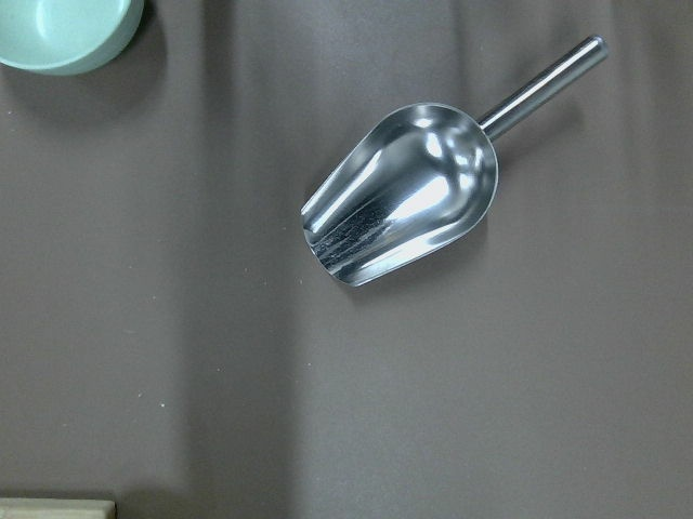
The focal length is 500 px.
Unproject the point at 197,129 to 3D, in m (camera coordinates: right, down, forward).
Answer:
(-0.117, -0.101, 0.391)

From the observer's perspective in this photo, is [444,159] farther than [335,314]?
No

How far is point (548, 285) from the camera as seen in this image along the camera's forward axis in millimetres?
376

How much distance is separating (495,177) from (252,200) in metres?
0.180

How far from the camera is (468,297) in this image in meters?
0.379

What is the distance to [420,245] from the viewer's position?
1.175 feet

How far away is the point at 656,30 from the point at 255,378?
40.6cm

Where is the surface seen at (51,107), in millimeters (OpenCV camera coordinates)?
(-235, -120, 397)

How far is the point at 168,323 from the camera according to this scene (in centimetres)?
38.7

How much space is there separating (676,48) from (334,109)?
0.866 ft

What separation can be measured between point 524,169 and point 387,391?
0.199 m

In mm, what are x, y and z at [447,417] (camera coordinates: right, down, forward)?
(75, 121, 377)

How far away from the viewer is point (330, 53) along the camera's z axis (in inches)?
15.31

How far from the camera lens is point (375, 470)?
14.87 inches

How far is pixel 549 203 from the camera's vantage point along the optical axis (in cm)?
37.8

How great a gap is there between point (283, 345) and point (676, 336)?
294 millimetres

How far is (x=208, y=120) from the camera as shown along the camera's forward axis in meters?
0.391

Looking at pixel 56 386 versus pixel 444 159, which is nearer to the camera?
pixel 444 159

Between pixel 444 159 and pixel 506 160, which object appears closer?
pixel 444 159

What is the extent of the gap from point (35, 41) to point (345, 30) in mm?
238

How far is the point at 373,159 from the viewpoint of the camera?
1.173ft
